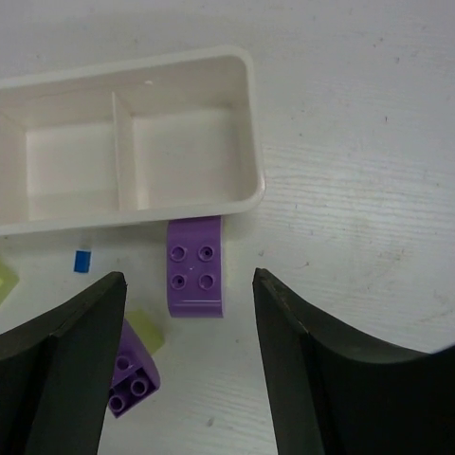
Which way must the camera pan, left or right, for the white tray at <148, 139> to arrive at the middle of the frame?
Answer:
left
Drag the white tray at <148, 139> horizontally toward the nearest side edge of the frame. Which of its sides is at the front, right or left?
Answer:
left
